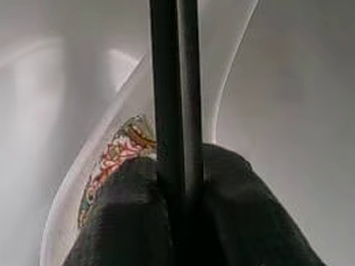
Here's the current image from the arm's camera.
camera-nearest of pixel (310, 136) and pixel (164, 89): pixel (164, 89)
pixel (70, 93) z distance from camera: 13.6 centimetres
pixel (292, 175) z-depth: 13.9 centimetres
lens-to-pixel (116, 195) distance: 7.5 centimetres
